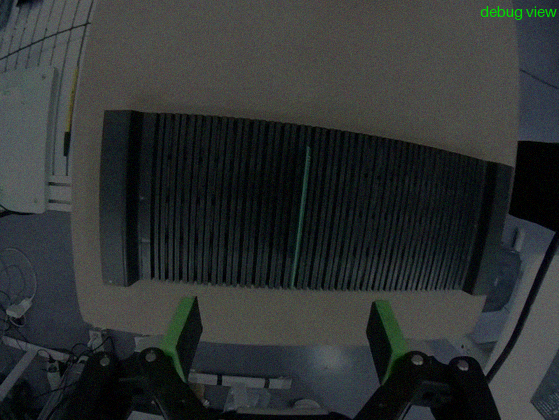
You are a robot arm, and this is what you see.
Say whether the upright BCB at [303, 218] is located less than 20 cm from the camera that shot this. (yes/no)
No
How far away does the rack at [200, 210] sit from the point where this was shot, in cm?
31 cm
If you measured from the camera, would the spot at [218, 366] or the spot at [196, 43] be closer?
The spot at [196, 43]
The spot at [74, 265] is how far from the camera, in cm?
33 cm
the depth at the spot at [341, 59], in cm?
32 cm
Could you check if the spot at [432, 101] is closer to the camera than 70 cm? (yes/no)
Yes
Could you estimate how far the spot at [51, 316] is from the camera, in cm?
124 cm
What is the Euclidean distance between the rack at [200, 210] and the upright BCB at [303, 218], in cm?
11 cm
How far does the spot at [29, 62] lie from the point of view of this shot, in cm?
37 cm
